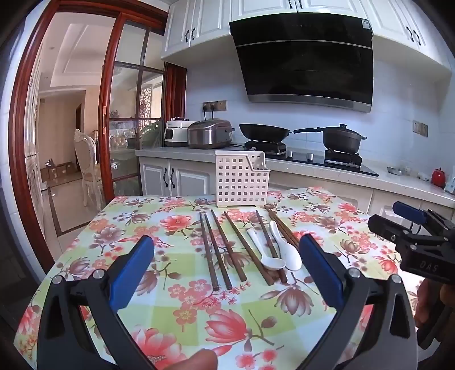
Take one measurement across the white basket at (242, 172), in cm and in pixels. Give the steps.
True span: about 14.1 cm
Edge pixels: (216, 178), (268, 178)
Span in the image = 268 - 216 = 52 px
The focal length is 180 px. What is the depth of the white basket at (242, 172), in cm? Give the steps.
Distance from the camera = focal length * true span / span in the image = 180 * 14.1 / 52 = 48.8 cm
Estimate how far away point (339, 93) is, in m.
0.823
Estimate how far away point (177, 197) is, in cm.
54.0
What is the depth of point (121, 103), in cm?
113.7
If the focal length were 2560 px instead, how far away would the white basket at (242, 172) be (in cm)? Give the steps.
Distance from the camera = focal length * true span / span in the image = 2560 * 14.1 / 52 = 694.2 cm
